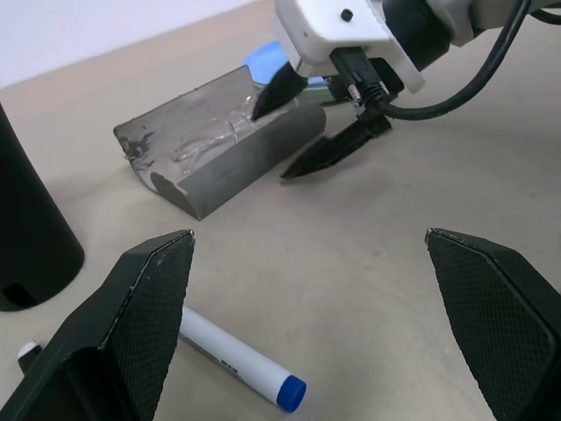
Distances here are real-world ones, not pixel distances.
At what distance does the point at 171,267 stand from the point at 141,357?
0.02 metres

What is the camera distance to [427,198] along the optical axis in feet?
0.76

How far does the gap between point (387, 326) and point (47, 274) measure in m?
0.20

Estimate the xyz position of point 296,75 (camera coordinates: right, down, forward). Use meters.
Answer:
(0.013, -0.106, 0.275)

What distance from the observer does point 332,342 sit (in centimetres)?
16.5

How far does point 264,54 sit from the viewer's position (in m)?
0.48

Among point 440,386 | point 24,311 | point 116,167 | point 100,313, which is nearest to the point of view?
point 100,313

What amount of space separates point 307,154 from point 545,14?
0.17 meters

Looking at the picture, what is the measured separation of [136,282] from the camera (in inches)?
2.66

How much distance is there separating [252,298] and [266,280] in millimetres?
14

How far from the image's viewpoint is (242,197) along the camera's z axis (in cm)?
26.3

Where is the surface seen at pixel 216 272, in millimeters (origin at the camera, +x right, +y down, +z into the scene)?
(-38, 38, 210)

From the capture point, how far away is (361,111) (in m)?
0.20

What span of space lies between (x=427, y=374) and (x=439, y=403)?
1.2 cm

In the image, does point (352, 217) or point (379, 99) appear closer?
point (379, 99)

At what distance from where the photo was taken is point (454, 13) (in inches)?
8.03

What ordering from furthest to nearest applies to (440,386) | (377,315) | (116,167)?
(116,167) > (377,315) > (440,386)

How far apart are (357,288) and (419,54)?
0.506 feet

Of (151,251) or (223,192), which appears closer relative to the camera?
(151,251)

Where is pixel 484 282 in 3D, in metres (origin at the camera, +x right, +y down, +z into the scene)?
(0.044, 0.016, 0.075)

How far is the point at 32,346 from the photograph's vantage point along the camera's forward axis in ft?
0.59

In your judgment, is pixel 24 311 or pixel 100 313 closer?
pixel 100 313

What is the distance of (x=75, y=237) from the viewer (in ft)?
0.84
